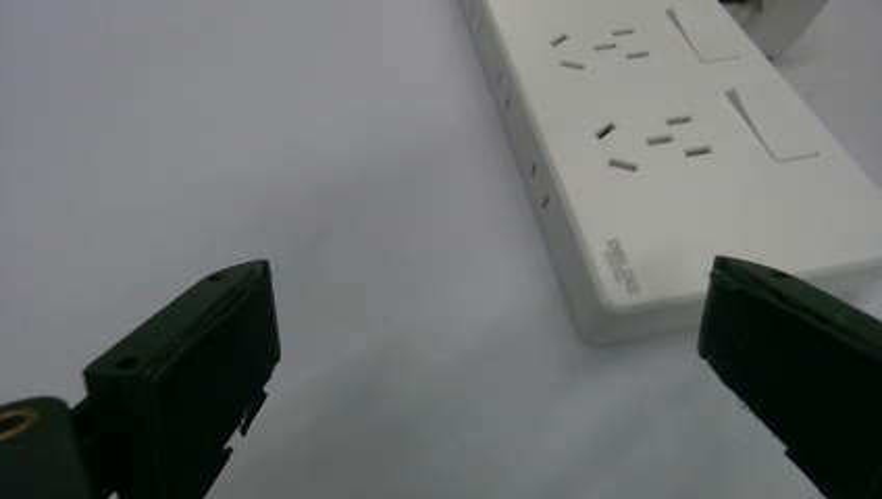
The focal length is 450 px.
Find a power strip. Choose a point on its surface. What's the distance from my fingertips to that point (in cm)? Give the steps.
Where the fingertips would meet: pixel (479, 279), depth ≈ 11.4 cm
Power strip: pixel (685, 167), depth ≈ 12.8 cm
Forward = object depth - fingertip depth = 12.8 - 11.4 = 1.4 cm
Right of the fingertips ≈ 6.0 cm
Down from the fingertips ≈ -3.1 cm
Distance = √(forward² + right² + down²) = √(1.4² + 6.0² + (-3.1)²) = 6.9 cm
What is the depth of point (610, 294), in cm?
10.9
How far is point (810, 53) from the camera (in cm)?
18.9
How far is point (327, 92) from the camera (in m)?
0.183
